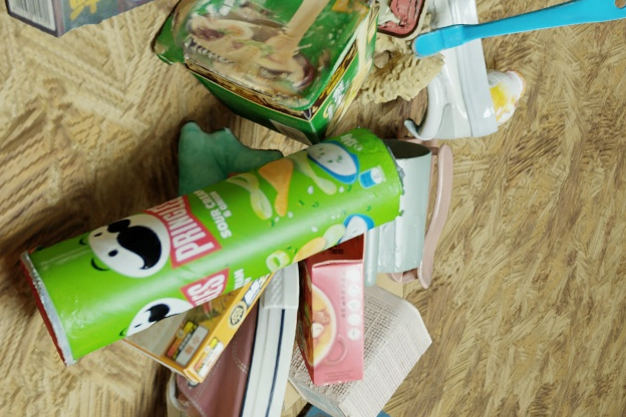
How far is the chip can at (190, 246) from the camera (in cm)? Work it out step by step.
Edges: (41, 312), (395, 156)
Actual span across the line of sight: about 24.3 cm
Span in pixels = sqrt((395 - 41)^2 + (312 - 156)^2) = 387 px
Focal length: about 920 px
Depth = focal length * actual span / span in pixels = 920 * 24.3 / 387 = 57.8 cm
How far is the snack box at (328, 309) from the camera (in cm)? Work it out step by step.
Edges: (331, 247), (331, 384)
Actual span across the line of sight: about 11.2 cm
Span in pixels = 384 - 247 = 137 px
Depth = focal length * actual span / span in pixels = 920 * 11.2 / 137 = 75.2 cm
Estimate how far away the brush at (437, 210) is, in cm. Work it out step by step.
Edges: (434, 140), (414, 279)
Actual span across the line of sight: about 13.4 cm
Span in pixels = sqrt((434 - 414)^2 + (279 - 140)^2) = 140 px
Depth = focal length * actual span / span in pixels = 920 * 13.4 / 140 = 88.1 cm
